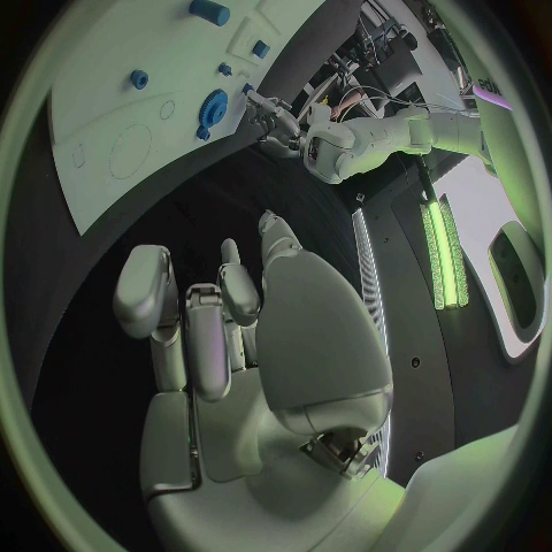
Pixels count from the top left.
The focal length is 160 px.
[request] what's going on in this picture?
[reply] a fisheye view shows a pale robot hand up close, with another robot hand reaching toward a light-coloured board that has blue parts on it.
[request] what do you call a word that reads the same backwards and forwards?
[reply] a palindrome
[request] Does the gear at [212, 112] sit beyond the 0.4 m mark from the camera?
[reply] No.
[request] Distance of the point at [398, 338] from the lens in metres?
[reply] 1.07 m.
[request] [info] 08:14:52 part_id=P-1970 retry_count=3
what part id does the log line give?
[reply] the part id in the log line is P-1970.
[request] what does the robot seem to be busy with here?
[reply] handling or placing blue parts
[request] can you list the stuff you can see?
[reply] a big robot hand, another robot arm and hand, a pale board with blue parts and drawn outlines, some cables, and a glowing green light strip.
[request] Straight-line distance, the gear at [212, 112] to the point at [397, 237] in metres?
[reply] 2.15 m.
